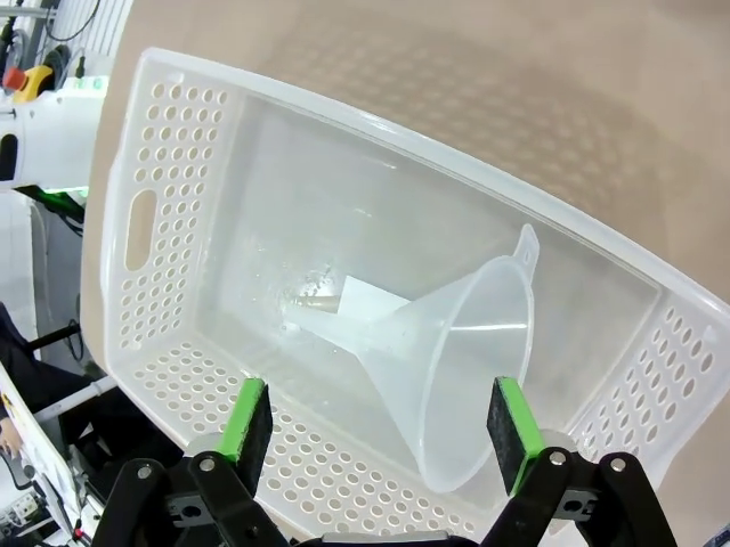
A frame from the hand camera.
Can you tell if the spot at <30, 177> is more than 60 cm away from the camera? nope
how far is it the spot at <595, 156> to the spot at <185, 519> Best guess: 20.8 cm.
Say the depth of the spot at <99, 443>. 183.2 cm, roughly.
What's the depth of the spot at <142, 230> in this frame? I'd estimate 23.2 cm.
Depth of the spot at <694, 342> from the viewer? Roughly 12.6 cm from the viewpoint.
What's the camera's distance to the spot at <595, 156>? 16.5 cm.
